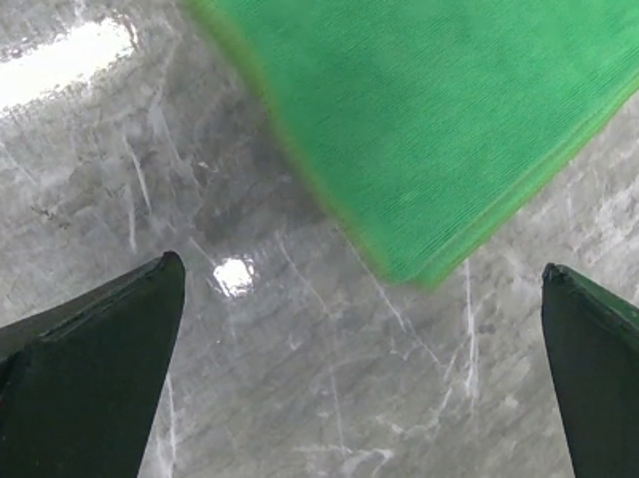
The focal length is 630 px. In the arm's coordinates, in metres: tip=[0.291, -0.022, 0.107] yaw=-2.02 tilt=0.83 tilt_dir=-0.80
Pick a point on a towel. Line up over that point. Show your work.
Towel: at (483, 54)
Spot straight below the gripper: (280, 219)
Gap right in the image ~ 0.081 m
Gap up in the image ~ 0.066 m
Image right, in the arm's axes = (cos(yaw), sin(yaw)) = (cos(-2.02), sin(-2.02)) = (-0.434, -0.901)
Image up, in the arm's axes = (-sin(yaw), cos(yaw)) = (0.901, -0.434)
Move = gap right * image right + gap up * image up = 0.081 * (-0.434, -0.901) + 0.066 * (0.901, -0.434) = (0.024, -0.102) m
New position = tip + move = (0.291, -0.022) + (0.024, -0.102) = (0.315, -0.124) m
Distance to move = sqrt(0.024**2 + (-0.102)**2) = 0.105 m
Already lined up (within 0.02 m)? 0.105 >= 0.02, so no
